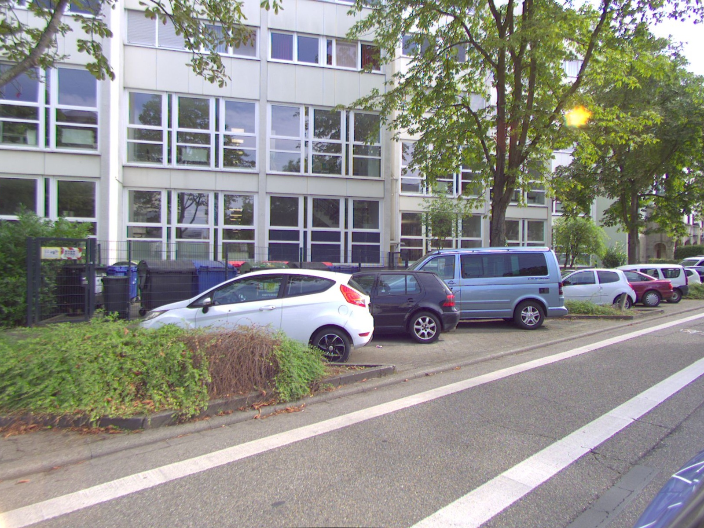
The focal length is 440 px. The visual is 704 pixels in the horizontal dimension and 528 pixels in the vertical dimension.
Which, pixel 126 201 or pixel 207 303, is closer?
pixel 207 303

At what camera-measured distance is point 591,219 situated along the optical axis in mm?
28290

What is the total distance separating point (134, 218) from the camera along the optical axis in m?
17.4

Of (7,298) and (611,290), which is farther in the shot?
(611,290)

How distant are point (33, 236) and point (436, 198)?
18.8 m

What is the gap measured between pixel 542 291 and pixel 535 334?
1.46 metres

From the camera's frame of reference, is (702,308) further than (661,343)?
Yes

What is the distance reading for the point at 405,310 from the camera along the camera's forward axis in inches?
343

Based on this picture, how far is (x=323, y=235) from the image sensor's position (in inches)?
736

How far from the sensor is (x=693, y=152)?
22.5 metres

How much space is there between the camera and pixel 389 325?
8795 millimetres

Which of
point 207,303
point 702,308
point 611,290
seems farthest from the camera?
point 702,308

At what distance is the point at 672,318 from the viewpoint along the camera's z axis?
1291 centimetres

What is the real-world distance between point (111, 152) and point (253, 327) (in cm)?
1194

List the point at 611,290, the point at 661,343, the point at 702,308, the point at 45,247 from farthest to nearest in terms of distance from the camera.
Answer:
1. the point at 702,308
2. the point at 611,290
3. the point at 45,247
4. the point at 661,343

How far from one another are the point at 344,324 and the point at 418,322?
10.8 ft

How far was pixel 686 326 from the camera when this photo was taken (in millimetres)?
11109

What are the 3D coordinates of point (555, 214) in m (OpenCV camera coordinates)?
(14.87, -3.54, 32.62)

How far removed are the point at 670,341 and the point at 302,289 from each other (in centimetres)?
730

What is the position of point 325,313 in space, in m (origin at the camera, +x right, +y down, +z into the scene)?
(-0.40, 0.71, 6.57)

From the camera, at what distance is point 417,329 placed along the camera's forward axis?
8759 millimetres

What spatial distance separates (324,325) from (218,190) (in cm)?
1240

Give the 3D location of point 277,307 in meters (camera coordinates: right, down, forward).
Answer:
(-1.14, 0.64, 6.63)
